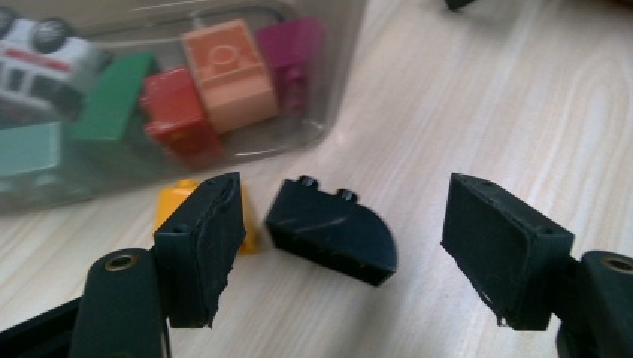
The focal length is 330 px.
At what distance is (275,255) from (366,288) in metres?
0.041

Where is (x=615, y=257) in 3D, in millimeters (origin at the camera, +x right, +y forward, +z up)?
(60, 64, -16)

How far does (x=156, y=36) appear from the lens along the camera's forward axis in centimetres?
19.9

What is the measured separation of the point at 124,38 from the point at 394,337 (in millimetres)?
223

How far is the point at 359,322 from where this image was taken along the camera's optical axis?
128 millimetres

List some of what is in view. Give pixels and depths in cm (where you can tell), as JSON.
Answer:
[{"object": "purple brick", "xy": [294, 51], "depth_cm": 14.4}, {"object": "white toy car", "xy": [41, 55], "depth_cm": 13.2}, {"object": "peach brick", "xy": [227, 76], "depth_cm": 15.0}, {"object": "small yellow brick", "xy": [170, 203]}, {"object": "black brick", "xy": [333, 230], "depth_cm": 11.4}, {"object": "red brick", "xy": [175, 112], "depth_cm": 13.2}]

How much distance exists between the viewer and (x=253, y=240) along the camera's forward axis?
140 mm

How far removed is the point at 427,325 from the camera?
0.128m

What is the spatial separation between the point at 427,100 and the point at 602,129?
0.091 m

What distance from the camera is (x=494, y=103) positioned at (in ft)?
0.583

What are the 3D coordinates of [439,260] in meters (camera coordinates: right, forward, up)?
(0.053, 0.139, -0.035)

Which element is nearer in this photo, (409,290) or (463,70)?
(409,290)

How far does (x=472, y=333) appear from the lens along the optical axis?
12.7 cm

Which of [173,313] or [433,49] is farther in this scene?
[433,49]

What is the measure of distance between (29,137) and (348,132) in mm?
135

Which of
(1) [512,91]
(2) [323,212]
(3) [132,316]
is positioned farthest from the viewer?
(1) [512,91]

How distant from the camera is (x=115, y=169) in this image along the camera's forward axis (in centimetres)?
13.4

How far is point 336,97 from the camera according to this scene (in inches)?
6.96
